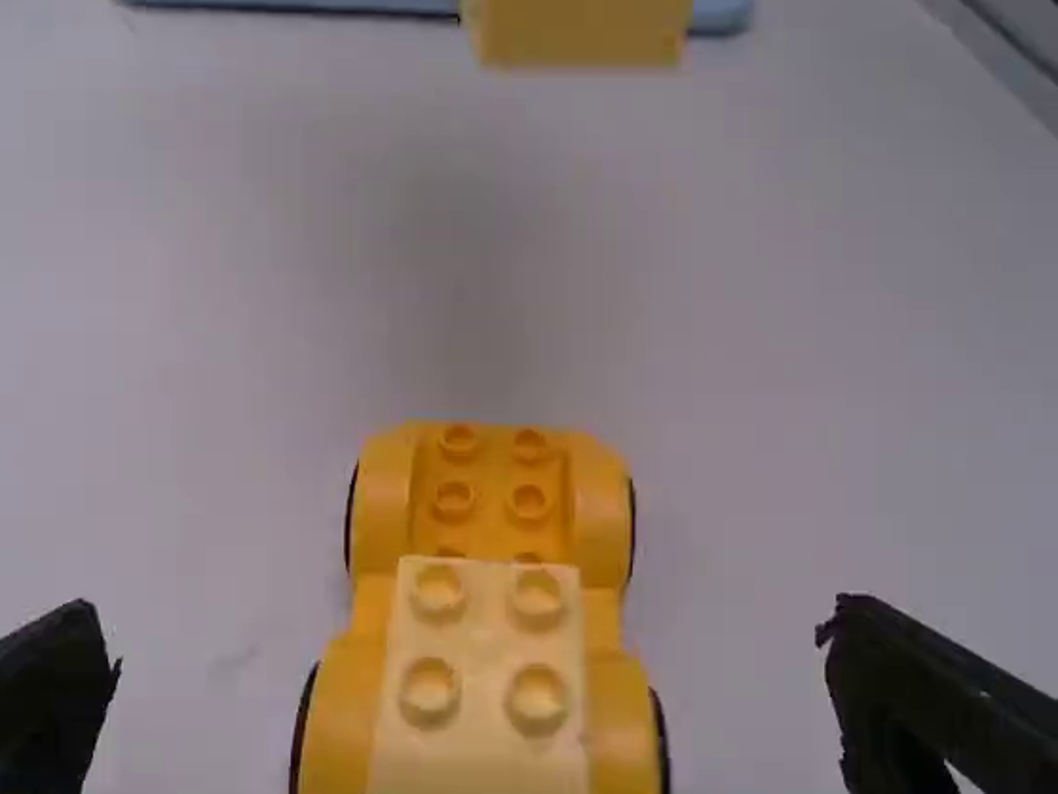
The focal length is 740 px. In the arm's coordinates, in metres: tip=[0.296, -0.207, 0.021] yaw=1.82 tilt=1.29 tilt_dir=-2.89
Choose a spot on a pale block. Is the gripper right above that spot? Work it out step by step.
Pale block: at (483, 703)
Going straight down, the gripper lands at: (476, 712)
Error right in the picture ≈ 0.000 m
Error up in the picture ≈ 0.001 m
Picture right, in the arm's axes = (cos(yaw), sin(yaw)) = (cos(1.82), sin(1.82)) = (-0.247, 0.969)
Picture up, in the arm's axes = (-sin(yaw), cos(yaw)) = (-0.969, -0.247)
Move = error right × picture right + error up × picture up = 0.000 × (-0.247, 0.969) + 0.001 × (-0.969, -0.247) = (-0.001, 0.000) m
New position = tip + move = (0.296, -0.207) + (-0.001, 0.000) = (0.295, -0.207) m
Distance to move = √((-0.001)² + 0.000²) = 0.001 m
Lined up (within 0.02 m)? 0.001 < 0.02, so yes
